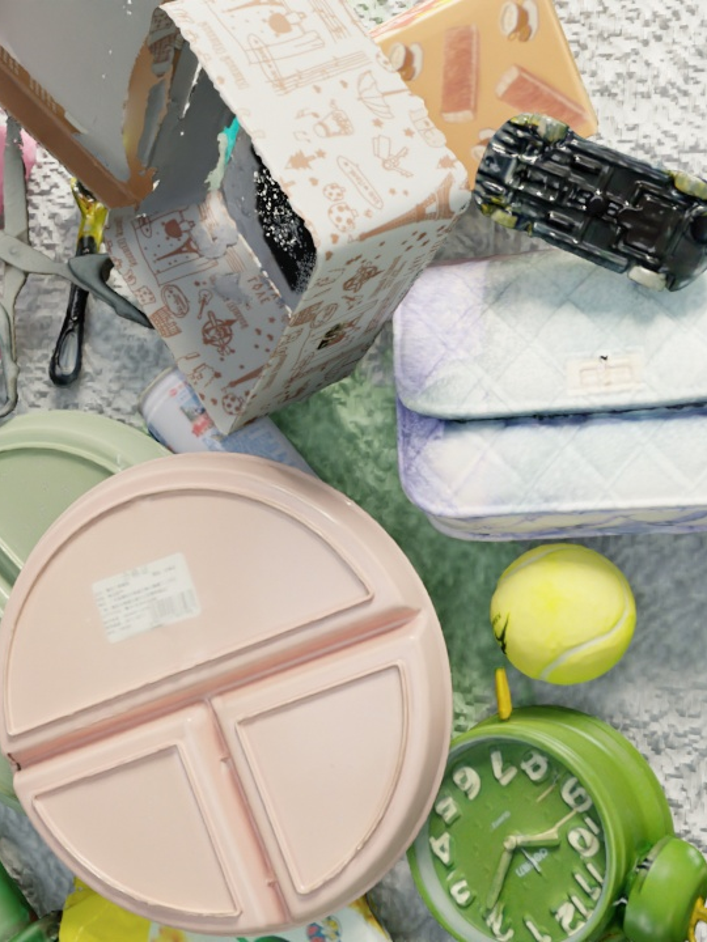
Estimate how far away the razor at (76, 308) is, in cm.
66.2
